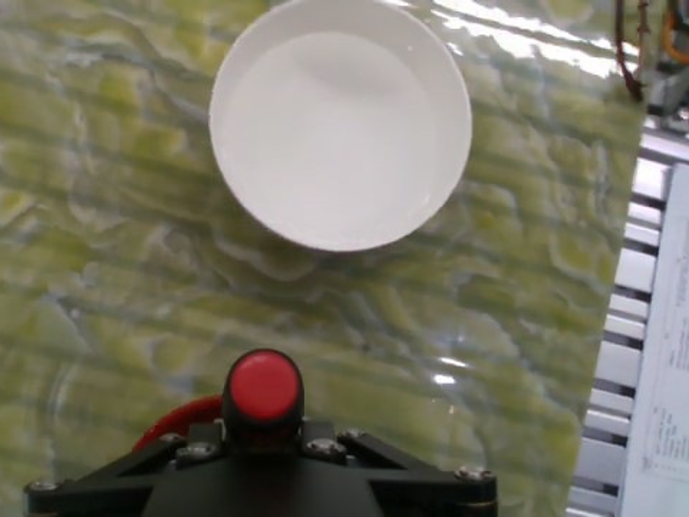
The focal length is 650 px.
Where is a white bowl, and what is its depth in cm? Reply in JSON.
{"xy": [342, 105], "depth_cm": 50.9}
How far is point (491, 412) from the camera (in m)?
0.528
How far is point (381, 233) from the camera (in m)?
0.470
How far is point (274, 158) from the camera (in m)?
0.499
